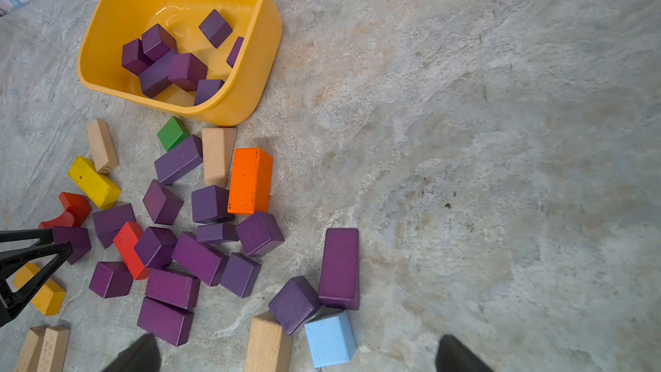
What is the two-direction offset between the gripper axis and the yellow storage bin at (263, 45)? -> left: 46 mm; up: 80 mm
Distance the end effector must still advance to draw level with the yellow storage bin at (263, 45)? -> 266 mm
